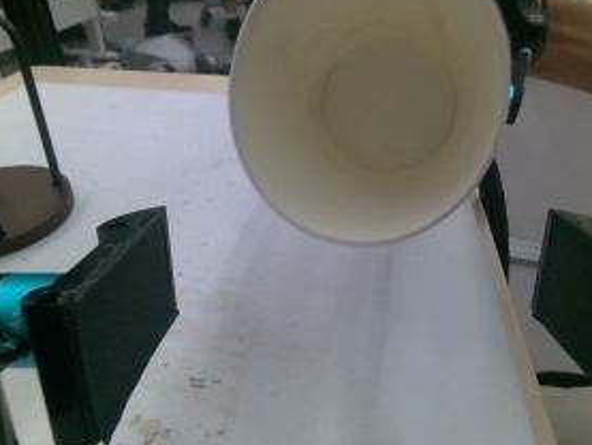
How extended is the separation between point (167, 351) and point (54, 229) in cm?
14.7

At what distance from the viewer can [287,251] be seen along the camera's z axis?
0.319 meters

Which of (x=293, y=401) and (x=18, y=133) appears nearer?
(x=293, y=401)

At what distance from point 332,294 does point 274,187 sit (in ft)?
0.554

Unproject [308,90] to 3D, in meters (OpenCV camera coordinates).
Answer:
(0.005, -0.046, 0.164)

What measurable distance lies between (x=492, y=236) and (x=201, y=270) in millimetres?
208

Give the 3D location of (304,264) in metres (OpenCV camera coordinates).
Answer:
(0.006, 0.028, 0.308)

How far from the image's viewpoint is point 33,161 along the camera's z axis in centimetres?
41.6

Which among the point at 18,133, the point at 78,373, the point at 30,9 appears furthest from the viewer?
the point at 30,9

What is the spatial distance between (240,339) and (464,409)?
0.397 feet

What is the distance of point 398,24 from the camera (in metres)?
0.151

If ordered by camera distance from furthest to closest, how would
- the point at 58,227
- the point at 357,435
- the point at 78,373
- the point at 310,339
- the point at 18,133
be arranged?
the point at 18,133
the point at 58,227
the point at 310,339
the point at 357,435
the point at 78,373

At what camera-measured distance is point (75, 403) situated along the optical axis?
0.220ft

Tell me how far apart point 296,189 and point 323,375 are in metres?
0.135

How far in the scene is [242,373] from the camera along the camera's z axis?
0.781 ft

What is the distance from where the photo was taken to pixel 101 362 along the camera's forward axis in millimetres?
70

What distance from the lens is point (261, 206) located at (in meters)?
0.364

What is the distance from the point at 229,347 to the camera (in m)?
0.252

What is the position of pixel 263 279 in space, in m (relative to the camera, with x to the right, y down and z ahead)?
(-0.020, 0.036, 0.296)

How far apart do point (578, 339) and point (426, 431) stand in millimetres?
149

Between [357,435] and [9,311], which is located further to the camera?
[357,435]

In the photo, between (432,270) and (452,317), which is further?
(432,270)

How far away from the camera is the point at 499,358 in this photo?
245mm
